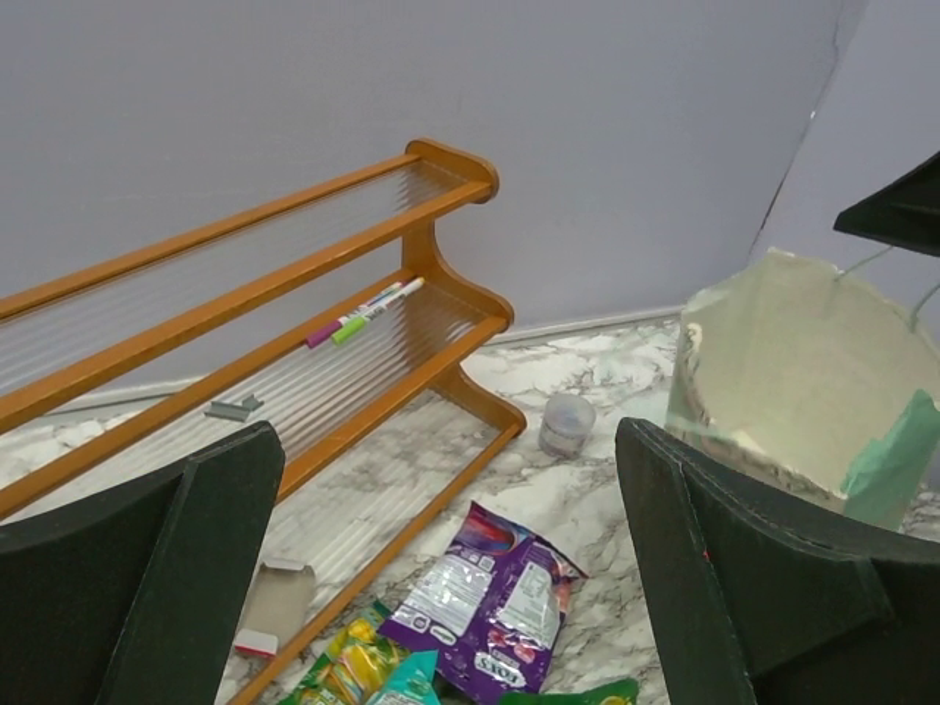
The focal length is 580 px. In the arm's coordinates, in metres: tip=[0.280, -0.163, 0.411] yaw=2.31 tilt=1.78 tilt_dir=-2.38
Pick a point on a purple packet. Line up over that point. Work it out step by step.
Purple packet: pixel (492, 604)
Where the gripper would land: below the image
Offset right in the image ≈ 0.064 m
Offset up in the image ≈ 0.153 m
Image right, in the arm's axes = (cos(yaw), sin(yaw)) = (cos(2.31), sin(2.31)) = (-0.674, 0.739)
Image up, in the arm's axes = (-sin(yaw), cos(yaw)) = (-0.739, -0.674)
Move = offset right · image right + offset up · image up = 0.064 · (-0.674, 0.739) + 0.153 · (-0.739, -0.674) = (-0.156, -0.056) m
Goal = tip + move = (0.280, -0.163) + (-0.156, -0.056) = (0.124, -0.219) m
Distance to move = √((-0.156)² + (-0.056)²) = 0.166 m
Lined up to begin with (within 0.02 m)? 0.166 ≥ 0.02, so no
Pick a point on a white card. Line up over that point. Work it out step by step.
White card: pixel (272, 605)
Where the gripper would land: below the image
Offset right in the image ≈ -0.125 m
Offset up in the image ≈ 0.153 m
Image right, in the arm's axes = (cos(yaw), sin(yaw)) = (cos(2.31), sin(2.31)) = (-0.674, 0.739)
Image up, in the arm's axes = (-sin(yaw), cos(yaw)) = (-0.739, -0.674)
Move = offset right · image right + offset up · image up = -0.125 · (-0.674, 0.739) + 0.153 · (-0.739, -0.674) = (-0.029, -0.195) m
Goal = tip + move = (0.280, -0.163) + (-0.029, -0.195) = (0.251, -0.358) m
Distance to move = √((-0.029)² + (-0.195)²) = 0.197 m
Lined up to begin with (within 0.02 m)? 0.197 ≥ 0.02, so no
